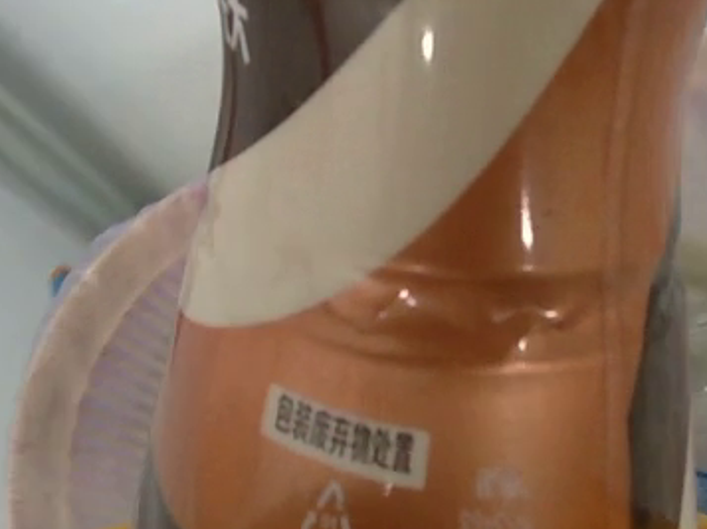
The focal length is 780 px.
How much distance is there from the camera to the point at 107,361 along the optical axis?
0.842ft

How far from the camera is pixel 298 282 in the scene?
61mm

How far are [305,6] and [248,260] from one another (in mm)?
21

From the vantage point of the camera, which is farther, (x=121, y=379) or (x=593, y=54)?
(x=121, y=379)

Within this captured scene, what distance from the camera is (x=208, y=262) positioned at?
2.64 inches

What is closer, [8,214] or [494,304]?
[494,304]

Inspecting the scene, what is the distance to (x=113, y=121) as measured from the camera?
1.908 ft

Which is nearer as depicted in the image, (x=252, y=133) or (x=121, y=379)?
(x=252, y=133)

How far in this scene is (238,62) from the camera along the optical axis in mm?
67

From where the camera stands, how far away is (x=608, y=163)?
0.062m

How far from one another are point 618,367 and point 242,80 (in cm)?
3.9

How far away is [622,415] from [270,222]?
3.2 cm

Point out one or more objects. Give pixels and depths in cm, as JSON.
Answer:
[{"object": "brown-labelled plastic bottle", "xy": [436, 288], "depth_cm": 5.9}]

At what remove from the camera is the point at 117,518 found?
0.819 ft

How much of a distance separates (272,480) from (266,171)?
0.96 inches

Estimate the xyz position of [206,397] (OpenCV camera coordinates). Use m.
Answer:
(-0.012, 0.011, 0.063)

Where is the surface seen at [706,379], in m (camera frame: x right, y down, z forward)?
(0.117, 0.038, 0.253)

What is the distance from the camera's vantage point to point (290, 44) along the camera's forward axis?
0.062 m
